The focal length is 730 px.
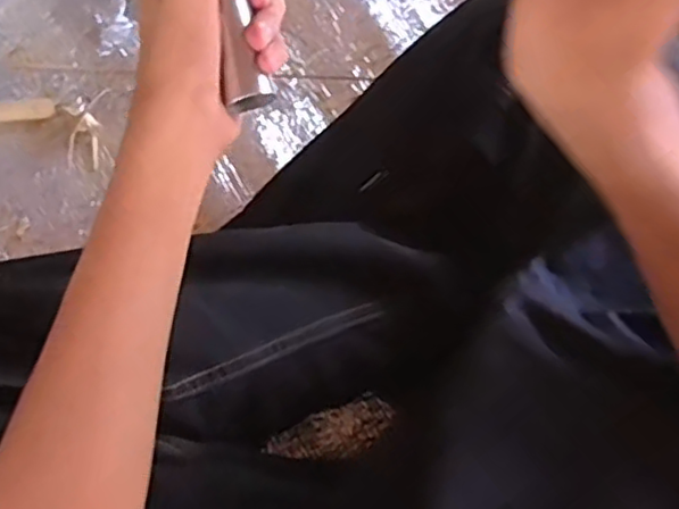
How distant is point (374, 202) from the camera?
50.2 cm

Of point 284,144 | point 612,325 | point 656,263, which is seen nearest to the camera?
point 656,263

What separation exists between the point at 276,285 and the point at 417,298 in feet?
0.287

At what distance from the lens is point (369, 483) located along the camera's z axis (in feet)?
1.489

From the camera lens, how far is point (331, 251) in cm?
47.3

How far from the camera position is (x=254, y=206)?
1.793 feet

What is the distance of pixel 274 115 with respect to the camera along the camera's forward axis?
0.630 m

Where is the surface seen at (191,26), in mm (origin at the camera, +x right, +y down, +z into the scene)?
(-76, -118, 360)

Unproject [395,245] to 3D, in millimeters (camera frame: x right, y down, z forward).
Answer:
(34, -7, 479)

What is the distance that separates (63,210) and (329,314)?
0.840ft

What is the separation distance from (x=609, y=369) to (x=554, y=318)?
0.121 ft

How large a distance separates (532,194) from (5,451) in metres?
0.331

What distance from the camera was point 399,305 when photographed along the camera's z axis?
18.59 inches

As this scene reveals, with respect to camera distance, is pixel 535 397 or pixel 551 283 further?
pixel 551 283

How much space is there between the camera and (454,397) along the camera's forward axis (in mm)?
407

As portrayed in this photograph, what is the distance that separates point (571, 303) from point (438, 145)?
12.3cm

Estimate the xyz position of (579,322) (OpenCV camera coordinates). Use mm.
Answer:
(131, 35, 443)

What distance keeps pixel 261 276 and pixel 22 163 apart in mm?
262

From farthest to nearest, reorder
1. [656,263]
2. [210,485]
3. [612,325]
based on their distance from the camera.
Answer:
[612,325] → [210,485] → [656,263]

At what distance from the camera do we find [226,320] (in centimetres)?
44.5

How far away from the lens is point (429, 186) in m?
0.486

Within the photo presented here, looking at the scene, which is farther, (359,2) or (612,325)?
(359,2)

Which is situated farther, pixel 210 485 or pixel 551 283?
pixel 551 283
